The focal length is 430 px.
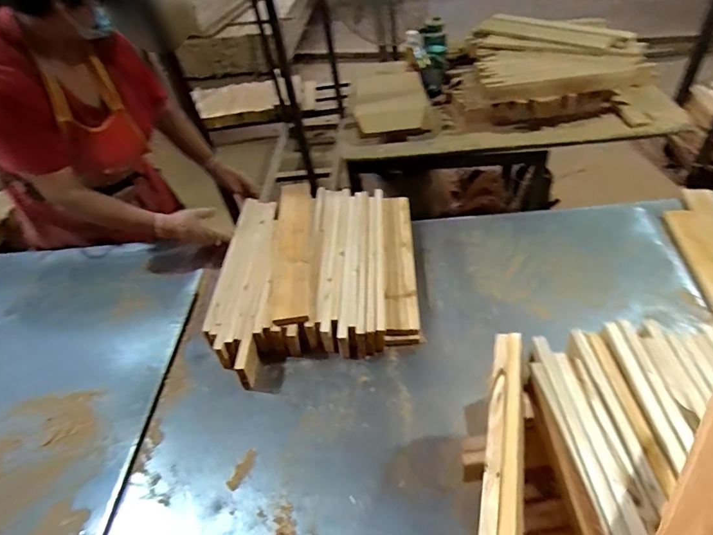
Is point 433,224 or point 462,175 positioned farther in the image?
point 462,175

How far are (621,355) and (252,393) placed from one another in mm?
697

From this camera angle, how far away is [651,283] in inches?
37.17

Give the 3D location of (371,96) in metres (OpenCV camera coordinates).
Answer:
(0.062, -0.637, 1.604)

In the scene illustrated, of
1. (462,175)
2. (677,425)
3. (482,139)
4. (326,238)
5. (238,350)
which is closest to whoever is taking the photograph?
(677,425)

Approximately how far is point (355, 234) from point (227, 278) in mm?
334

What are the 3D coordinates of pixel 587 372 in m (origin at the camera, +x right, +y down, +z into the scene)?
(0.341, 0.155, 0.603)

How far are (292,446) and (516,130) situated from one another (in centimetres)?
126.0

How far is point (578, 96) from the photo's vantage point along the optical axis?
4.610 feet

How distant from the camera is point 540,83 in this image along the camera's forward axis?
1.418 metres

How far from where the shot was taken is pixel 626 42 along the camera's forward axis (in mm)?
1410

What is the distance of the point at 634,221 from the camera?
3.720ft

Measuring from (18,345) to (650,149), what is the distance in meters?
2.816

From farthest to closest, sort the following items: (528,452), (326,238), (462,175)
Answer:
(462,175) → (326,238) → (528,452)

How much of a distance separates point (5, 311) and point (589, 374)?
143.5 cm

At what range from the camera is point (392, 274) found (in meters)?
1.042

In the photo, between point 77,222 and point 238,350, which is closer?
point 238,350

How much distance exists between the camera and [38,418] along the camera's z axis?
94.6 cm

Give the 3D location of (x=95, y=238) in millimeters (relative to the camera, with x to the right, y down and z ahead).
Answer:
(-734, -83, 1307)

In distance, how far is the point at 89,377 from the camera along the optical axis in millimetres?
1045

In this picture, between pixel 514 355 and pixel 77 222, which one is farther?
pixel 77 222

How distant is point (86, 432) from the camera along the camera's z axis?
0.924 metres

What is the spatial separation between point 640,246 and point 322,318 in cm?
82.8
